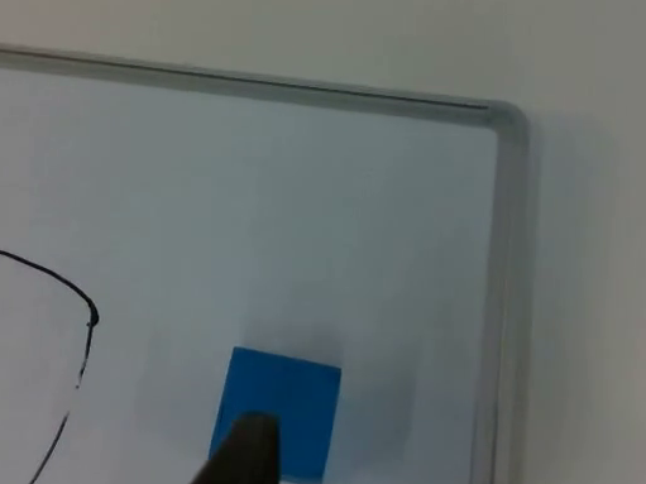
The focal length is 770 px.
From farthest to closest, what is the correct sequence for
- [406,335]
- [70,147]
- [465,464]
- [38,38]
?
[38,38], [70,147], [406,335], [465,464]

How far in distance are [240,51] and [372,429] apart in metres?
0.241

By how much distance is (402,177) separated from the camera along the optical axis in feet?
1.435

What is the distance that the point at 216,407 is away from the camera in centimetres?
38.6

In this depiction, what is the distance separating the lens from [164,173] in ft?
1.435

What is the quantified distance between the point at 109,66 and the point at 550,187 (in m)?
0.269

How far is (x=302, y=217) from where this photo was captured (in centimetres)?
42.7

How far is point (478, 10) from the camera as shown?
19.19 inches

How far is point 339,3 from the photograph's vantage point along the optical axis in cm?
48.9

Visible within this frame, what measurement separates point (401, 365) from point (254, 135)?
0.517 feet

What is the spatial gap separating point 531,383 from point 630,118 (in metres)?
0.174

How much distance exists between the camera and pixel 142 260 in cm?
41.6

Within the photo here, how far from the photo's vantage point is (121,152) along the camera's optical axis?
443 mm

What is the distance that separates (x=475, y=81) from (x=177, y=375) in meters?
0.245

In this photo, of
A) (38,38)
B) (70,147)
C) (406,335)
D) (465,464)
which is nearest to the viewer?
(465,464)

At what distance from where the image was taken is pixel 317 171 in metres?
0.438

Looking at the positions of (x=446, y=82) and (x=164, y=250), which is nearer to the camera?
(x=164, y=250)

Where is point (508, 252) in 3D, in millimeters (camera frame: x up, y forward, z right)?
(-6, 421, 101)

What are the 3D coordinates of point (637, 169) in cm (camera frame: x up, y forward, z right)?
(4.1, 44.4, 17.8)

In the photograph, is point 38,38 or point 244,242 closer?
point 244,242

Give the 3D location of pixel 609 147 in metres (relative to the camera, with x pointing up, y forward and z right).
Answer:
(0.054, 0.450, 0.164)

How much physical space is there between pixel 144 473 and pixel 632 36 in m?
0.380

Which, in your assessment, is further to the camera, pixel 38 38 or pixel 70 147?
pixel 38 38
